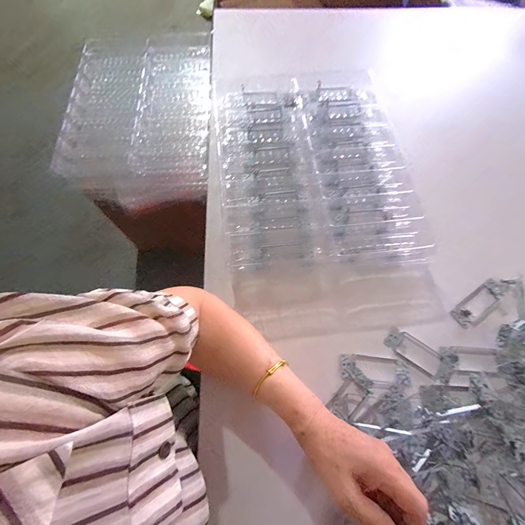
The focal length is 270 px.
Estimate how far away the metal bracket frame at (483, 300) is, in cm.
45.5
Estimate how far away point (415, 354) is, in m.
0.42
